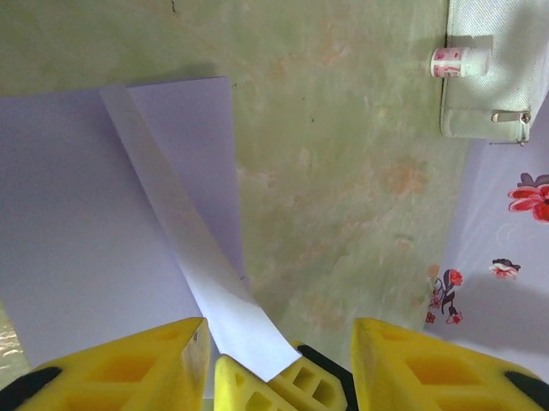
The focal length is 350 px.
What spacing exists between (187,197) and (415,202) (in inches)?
13.72

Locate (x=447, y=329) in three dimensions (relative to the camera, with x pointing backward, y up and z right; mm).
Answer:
(-669, -241, 335)

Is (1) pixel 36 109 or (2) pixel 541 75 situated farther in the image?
(2) pixel 541 75

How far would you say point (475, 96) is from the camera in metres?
0.40

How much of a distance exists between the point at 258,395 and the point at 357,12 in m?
0.23

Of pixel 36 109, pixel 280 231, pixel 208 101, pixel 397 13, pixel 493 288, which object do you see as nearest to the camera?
pixel 36 109

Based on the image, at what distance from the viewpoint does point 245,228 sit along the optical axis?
18.5 centimetres

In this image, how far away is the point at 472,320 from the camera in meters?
0.65

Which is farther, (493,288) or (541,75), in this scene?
(493,288)

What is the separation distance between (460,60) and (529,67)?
74mm

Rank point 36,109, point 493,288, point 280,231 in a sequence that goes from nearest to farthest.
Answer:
1. point 36,109
2. point 280,231
3. point 493,288

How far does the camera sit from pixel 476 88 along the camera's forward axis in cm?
39.0

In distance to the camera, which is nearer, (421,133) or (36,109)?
(36,109)

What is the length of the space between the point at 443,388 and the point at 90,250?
11.4 centimetres

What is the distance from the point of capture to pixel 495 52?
0.36m

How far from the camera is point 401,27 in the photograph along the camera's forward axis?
0.29 meters

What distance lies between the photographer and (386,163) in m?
0.32

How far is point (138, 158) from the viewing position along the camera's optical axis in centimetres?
12.7

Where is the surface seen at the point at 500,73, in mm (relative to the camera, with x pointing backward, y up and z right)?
(-368, 141, 242)

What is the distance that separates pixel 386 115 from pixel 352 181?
0.07 meters

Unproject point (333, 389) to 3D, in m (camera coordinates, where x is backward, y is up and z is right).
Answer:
(-0.167, -0.089, 0.028)

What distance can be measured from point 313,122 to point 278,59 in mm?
49

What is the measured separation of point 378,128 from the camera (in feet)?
0.96
